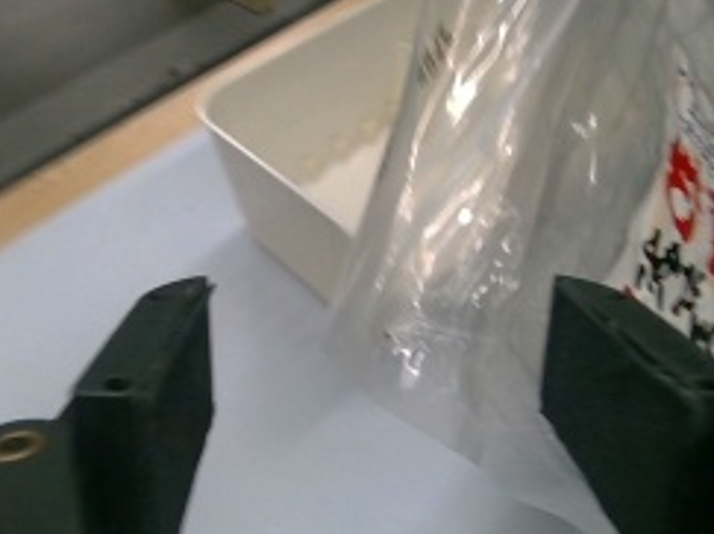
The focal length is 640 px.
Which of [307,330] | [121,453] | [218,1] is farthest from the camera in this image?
[218,1]

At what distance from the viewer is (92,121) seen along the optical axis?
57.03 inches

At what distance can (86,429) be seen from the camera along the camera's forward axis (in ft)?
0.223

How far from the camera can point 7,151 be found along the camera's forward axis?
1.395 metres

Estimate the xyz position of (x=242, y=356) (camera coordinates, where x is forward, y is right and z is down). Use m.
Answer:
(0.327, -0.060, 0.047)

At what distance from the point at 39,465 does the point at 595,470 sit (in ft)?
0.228

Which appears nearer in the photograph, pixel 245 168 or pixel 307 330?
pixel 245 168

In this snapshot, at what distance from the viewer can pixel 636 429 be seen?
0.079 m

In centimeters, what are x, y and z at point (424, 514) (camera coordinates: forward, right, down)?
(27.3, 2.8, 10.7)

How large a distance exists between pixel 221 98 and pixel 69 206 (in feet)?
0.485

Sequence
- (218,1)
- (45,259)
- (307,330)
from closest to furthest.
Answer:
(307,330), (45,259), (218,1)

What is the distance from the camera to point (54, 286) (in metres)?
0.361

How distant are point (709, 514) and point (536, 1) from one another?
133 millimetres

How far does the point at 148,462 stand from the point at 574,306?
0.062 m

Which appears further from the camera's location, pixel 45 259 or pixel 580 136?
pixel 45 259

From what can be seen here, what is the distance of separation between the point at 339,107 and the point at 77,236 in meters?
0.180

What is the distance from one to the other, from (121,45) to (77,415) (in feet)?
5.847

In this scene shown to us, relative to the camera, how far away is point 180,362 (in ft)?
0.264

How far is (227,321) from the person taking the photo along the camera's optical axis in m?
0.341

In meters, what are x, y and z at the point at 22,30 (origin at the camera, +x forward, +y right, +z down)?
(1.712, -0.927, -0.654)

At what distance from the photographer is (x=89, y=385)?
0.227 ft

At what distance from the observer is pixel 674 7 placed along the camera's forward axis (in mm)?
186

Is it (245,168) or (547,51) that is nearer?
(547,51)
